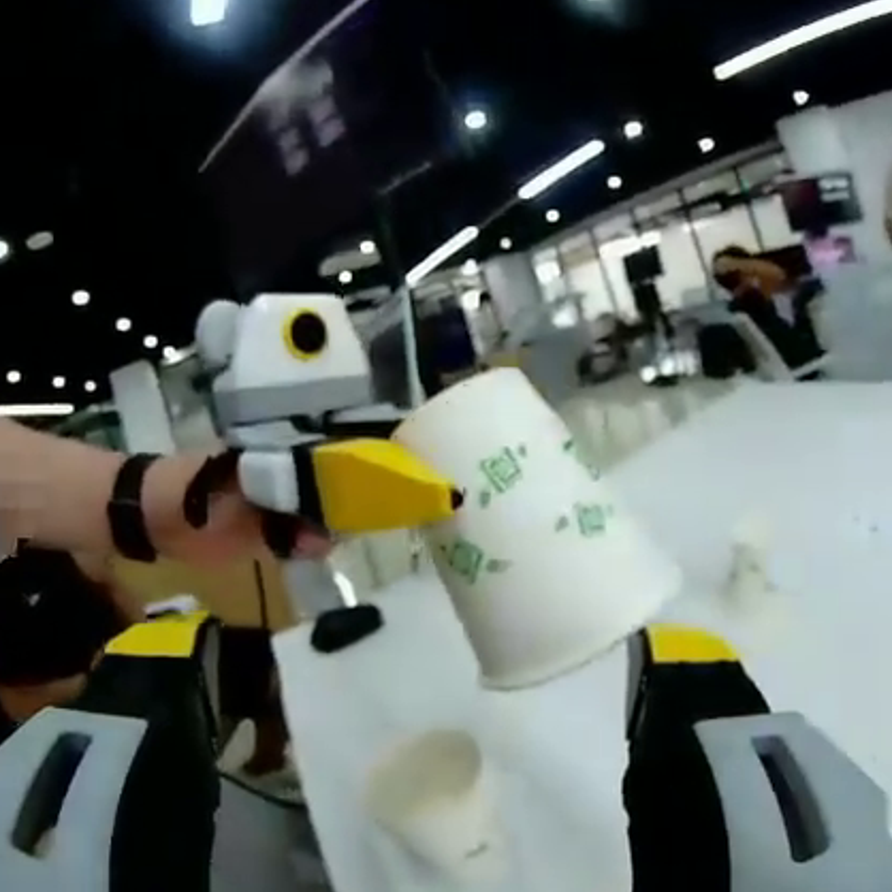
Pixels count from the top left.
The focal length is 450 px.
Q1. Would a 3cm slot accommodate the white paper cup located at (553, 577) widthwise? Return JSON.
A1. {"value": false}

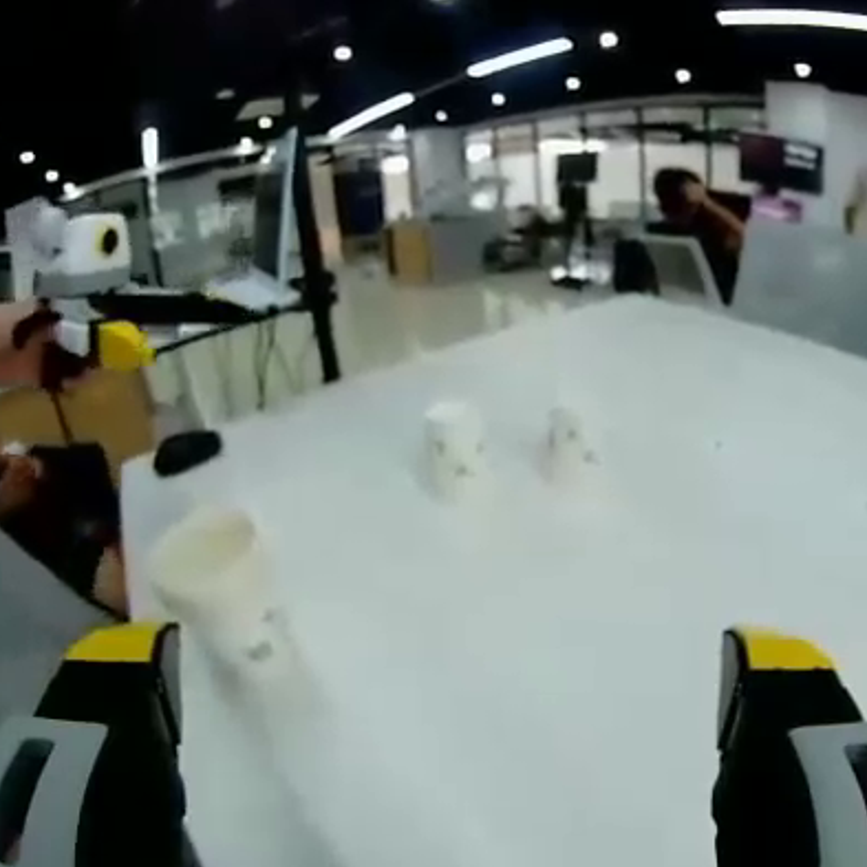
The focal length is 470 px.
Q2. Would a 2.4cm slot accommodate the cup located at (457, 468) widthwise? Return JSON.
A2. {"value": false}

